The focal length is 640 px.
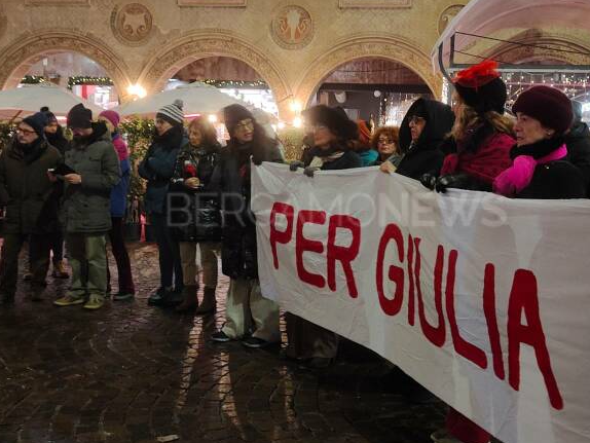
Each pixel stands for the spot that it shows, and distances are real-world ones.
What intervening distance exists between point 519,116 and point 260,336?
3103mm

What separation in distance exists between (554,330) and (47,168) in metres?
5.74

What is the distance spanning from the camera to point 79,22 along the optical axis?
15.8 metres

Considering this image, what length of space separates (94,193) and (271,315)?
2397 millimetres

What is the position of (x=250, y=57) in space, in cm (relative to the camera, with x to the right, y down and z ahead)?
(-105, -393, 1529)

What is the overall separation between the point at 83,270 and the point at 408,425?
417 cm

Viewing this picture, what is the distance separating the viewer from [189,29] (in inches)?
608

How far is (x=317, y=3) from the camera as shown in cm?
1482

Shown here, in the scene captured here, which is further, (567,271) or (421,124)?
(421,124)

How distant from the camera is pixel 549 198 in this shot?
2828 millimetres

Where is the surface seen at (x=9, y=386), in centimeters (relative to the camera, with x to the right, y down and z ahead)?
(-196, 114, 458)

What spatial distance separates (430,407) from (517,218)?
1884 mm

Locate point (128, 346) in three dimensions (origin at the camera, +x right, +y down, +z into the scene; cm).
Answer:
(-137, 104, 545)

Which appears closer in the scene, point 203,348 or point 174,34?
point 203,348

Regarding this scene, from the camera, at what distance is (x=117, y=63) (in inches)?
620

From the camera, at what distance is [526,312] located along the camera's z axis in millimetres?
2710

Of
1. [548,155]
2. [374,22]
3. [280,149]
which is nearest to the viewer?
[548,155]

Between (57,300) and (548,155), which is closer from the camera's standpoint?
(548,155)

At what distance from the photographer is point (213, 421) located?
13.0ft

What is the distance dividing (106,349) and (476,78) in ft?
12.0

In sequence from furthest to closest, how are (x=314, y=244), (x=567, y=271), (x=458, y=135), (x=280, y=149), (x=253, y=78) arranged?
1. (x=253, y=78)
2. (x=280, y=149)
3. (x=314, y=244)
4. (x=458, y=135)
5. (x=567, y=271)

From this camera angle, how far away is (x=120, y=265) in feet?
23.2

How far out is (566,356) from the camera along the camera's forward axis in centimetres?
250
